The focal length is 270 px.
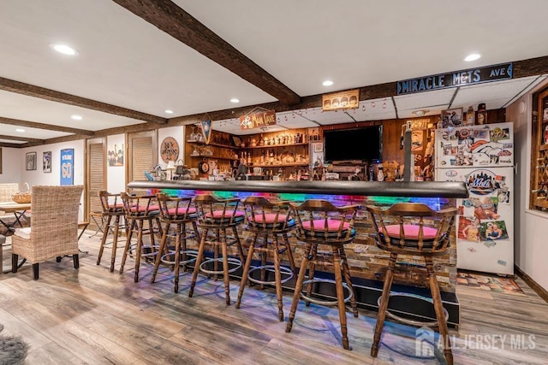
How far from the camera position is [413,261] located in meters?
2.37

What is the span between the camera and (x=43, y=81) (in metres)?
3.50

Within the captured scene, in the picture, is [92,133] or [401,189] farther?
[92,133]

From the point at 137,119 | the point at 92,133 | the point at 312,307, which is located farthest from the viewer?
the point at 92,133

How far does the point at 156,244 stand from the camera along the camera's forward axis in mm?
3963

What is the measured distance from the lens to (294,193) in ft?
8.65

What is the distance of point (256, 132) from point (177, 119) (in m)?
1.92

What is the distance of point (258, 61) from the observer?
2.93m

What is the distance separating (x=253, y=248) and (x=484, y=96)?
3.61 meters

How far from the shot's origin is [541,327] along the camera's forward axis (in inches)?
88.1

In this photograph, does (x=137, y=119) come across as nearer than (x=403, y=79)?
No

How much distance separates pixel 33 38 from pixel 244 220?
2534mm

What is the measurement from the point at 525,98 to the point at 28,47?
5612 millimetres

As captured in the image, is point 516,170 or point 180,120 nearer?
point 516,170

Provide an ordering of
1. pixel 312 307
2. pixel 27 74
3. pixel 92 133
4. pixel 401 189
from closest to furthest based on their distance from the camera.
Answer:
pixel 401 189 < pixel 312 307 < pixel 27 74 < pixel 92 133

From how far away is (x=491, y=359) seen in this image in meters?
1.83

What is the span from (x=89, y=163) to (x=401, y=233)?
24.7 ft

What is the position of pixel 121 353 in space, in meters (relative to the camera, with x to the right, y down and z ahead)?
(-1.05, 1.17, 1.88)

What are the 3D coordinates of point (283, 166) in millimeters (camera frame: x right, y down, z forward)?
(228, -377, 6352)

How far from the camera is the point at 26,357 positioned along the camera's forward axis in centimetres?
183

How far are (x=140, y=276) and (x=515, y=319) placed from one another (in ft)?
12.5

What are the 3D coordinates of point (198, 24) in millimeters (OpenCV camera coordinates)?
(-605, -1266, 2191)

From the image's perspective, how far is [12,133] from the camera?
7.10 m
